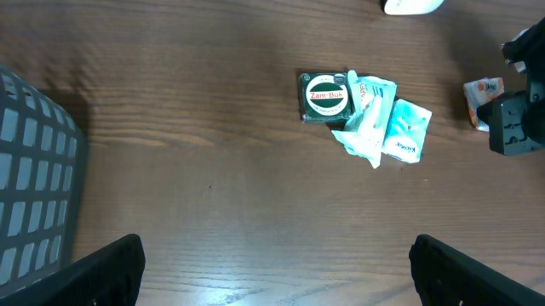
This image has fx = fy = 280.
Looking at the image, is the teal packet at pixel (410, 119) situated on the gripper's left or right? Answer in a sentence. Horizontally, the teal packet at pixel (410, 119) is offset from the gripper to the right.
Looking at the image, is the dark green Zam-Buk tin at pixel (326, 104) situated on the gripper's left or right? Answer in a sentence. Horizontally, the dark green Zam-Buk tin at pixel (326, 104) is offset from the gripper to the right.
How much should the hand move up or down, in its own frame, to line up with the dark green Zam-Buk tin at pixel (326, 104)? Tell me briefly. Go 2.9 centimeters down.
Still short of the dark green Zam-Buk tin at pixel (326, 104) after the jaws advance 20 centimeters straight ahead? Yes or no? Yes
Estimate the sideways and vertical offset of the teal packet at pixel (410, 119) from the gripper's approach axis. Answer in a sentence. It's 17.9 centimeters right and 4.7 centimeters down in the gripper's frame.
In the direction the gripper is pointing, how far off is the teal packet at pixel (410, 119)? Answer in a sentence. Counting only the direction the gripper points, the teal packet at pixel (410, 119) is ahead of the jaw tips by 27.6 centimeters.
